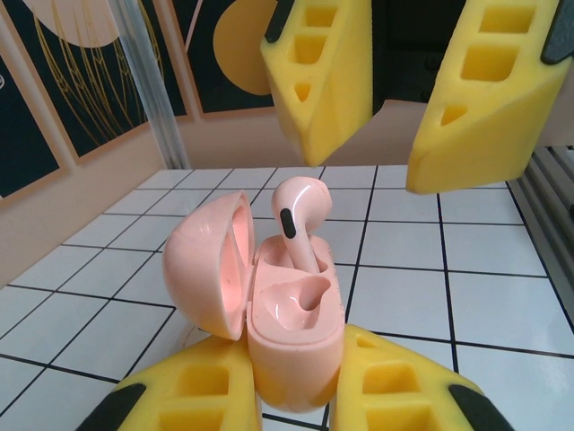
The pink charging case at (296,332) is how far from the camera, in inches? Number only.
2.7
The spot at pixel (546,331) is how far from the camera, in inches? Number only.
12.4
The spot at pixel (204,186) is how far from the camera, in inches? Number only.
28.0
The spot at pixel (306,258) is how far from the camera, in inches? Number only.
3.5
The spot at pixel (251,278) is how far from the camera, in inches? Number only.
3.4
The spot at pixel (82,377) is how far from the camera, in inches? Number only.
13.9
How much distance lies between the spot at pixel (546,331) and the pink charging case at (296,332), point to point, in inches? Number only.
13.7
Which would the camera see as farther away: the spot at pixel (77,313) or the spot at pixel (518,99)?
spot at pixel (77,313)
